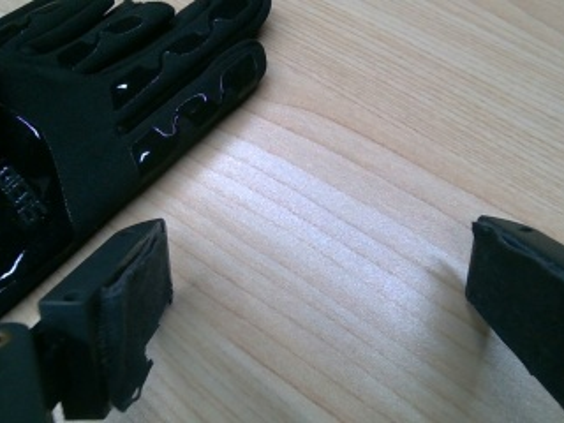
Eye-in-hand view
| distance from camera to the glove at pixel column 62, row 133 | 11.6 centimetres |
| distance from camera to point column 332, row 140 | 13.2 centimetres |
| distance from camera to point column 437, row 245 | 11.9 centimetres |
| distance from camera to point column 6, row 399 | 4.5 centimetres |
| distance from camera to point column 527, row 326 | 7.3 centimetres |
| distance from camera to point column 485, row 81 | 14.6 centimetres |
